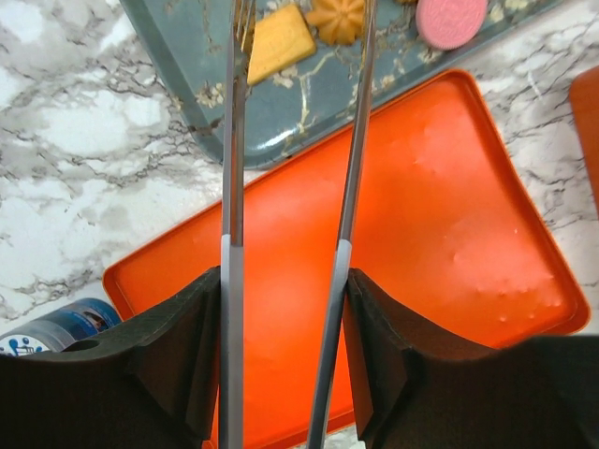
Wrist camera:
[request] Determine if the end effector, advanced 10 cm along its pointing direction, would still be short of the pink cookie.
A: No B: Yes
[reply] B
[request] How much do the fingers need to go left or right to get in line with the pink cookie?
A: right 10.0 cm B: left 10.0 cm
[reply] A
